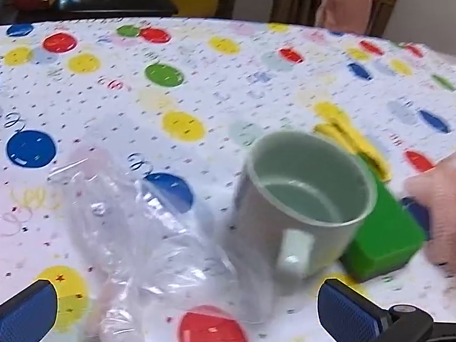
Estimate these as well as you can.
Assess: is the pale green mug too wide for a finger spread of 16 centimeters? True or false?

false

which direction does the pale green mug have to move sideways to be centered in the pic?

left

